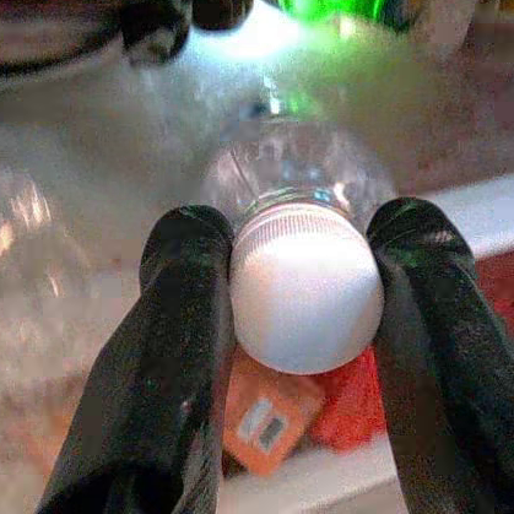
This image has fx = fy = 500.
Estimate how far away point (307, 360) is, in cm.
8.5
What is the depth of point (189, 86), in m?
0.327
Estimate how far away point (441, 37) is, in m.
0.356
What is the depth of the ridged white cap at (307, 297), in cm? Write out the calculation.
True span ≈ 3.0 cm
Opposite edges: (307, 204), (307, 373)
Apparent span = 373 - 204 = 169 px
Distance from the camera = focal length * true span / apparent span = 500 * 3.0 / 169 = 8.9 cm
